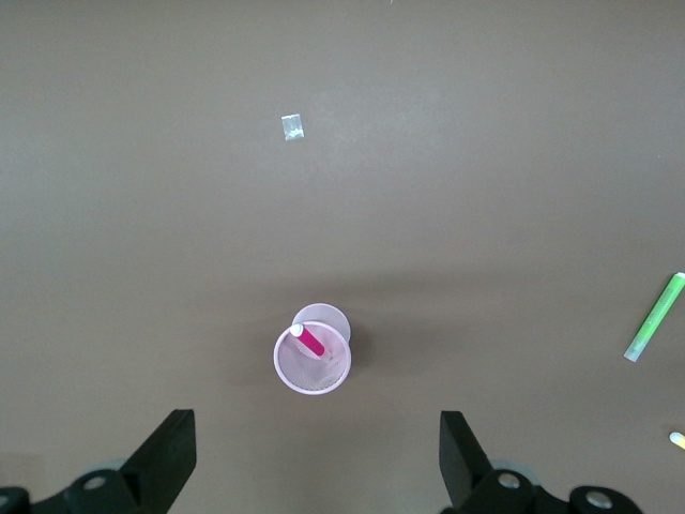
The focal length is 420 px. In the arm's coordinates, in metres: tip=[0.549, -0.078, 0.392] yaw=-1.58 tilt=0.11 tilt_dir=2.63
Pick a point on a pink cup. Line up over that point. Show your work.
Pink cup: at (313, 358)
Where the gripper would land: (354, 252)
Error right in the picture ≈ -0.059 m
Error up in the picture ≈ -0.145 m
Picture right, in the arm's axes = (cos(yaw), sin(yaw)) = (cos(-1.58), sin(-1.58)) = (-0.009, -1.000)
Picture up, in the arm's axes = (-sin(yaw), cos(yaw)) = (1.000, -0.009)
Move = error right · picture right + error up · picture up = -0.059 · (-0.009, -1.000) + (-0.145) · (1.000, -0.009) = (-0.144, 0.060) m
New position = tip + move = (0.549, -0.078) + (-0.144, 0.060) = (0.405, -0.018) m
Distance to move = √((-0.144)² + 0.060²) = 0.156 m
Lined up to begin with (within 0.02 m)? 0.156 ≥ 0.02, so no
